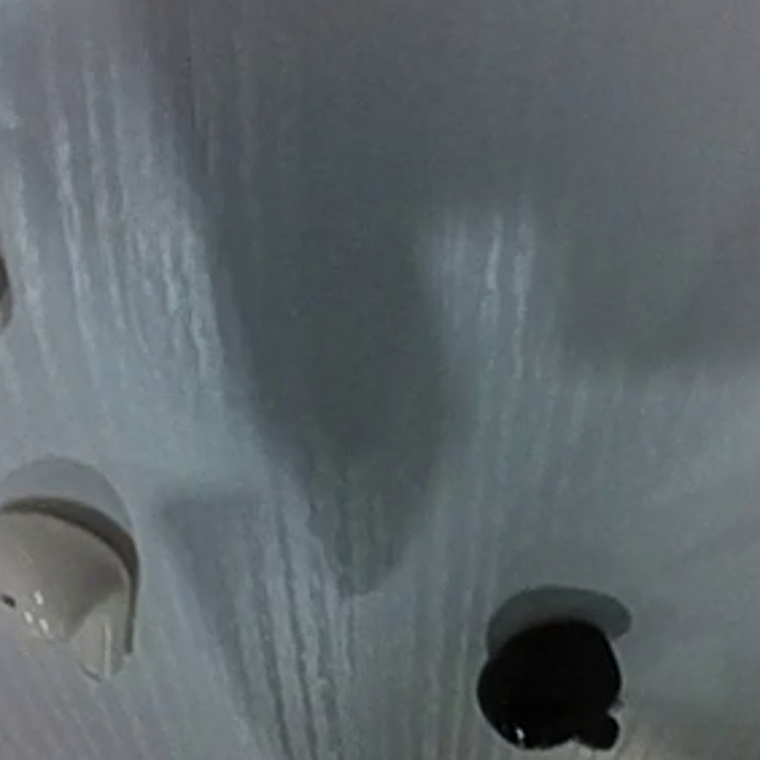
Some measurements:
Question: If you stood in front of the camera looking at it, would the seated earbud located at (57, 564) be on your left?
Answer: No.

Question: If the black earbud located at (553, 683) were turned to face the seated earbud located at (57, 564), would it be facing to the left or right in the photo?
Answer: Left.

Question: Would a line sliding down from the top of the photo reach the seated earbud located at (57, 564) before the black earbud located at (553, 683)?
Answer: Yes.

